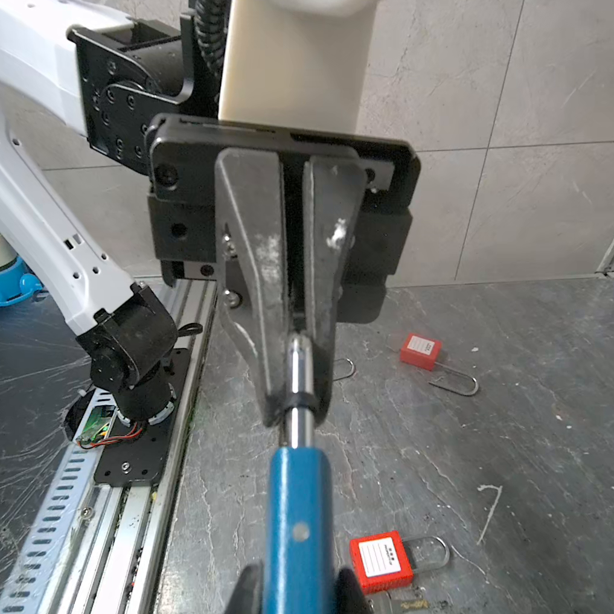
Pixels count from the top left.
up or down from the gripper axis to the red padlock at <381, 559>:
down
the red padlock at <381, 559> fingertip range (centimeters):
29.2
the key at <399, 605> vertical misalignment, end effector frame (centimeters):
down by 24.5
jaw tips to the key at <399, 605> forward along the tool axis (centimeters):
15.5
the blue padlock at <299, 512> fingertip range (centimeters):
2.5
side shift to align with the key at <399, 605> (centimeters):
right by 8.9
